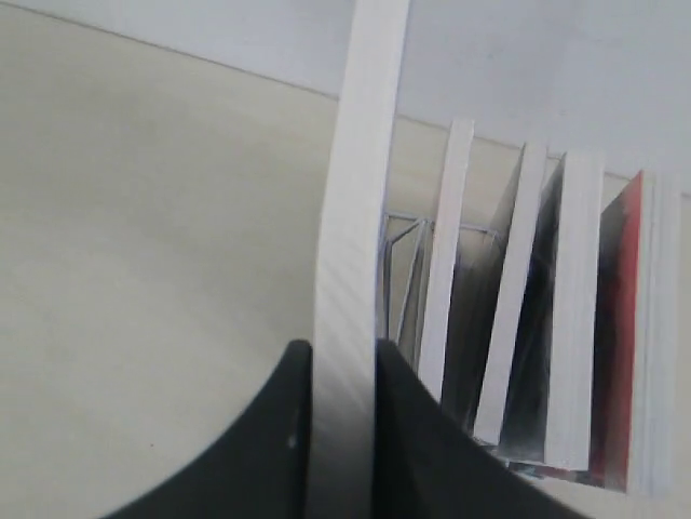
Along the camera's viewing axis, the point at 79,428 is 46.7 centimetres out.
The estimated depth of the point at 601,474 from the camera is 24.4 centimetres.
Between the point at 72,190 and the point at 305,406, the more distant from the lens is the point at 72,190.
